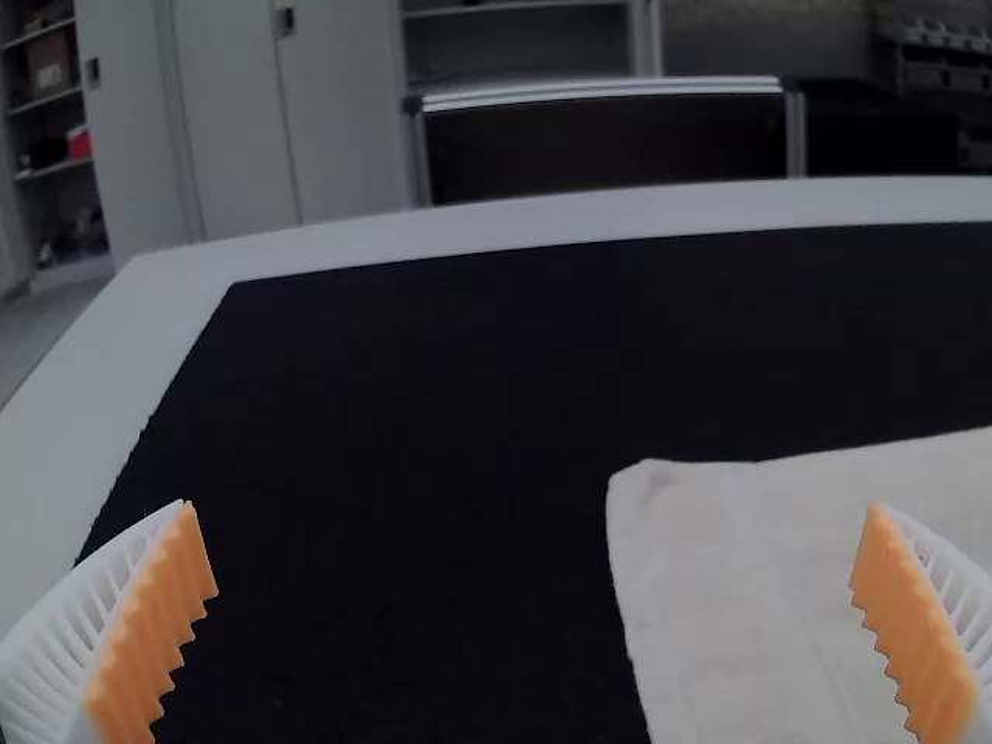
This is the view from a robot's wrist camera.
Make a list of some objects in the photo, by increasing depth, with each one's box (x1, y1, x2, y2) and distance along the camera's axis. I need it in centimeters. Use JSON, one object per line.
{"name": "white cloth", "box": [608, 429, 992, 744], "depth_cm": 40.2}
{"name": "black mat", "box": [84, 225, 992, 744], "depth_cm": 50.6}
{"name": "grey cabinet", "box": [76, 0, 191, 267], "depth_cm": 299.8}
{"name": "cardboard box", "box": [26, 31, 73, 99], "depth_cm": 308.6}
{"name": "grey cabinet", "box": [172, 0, 299, 239], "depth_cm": 316.0}
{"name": "grey cabinet", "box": [277, 0, 411, 223], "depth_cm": 326.5}
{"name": "red box", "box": [67, 126, 93, 160], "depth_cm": 328.0}
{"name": "grey cabinet", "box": [395, 0, 662, 95], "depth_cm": 362.2}

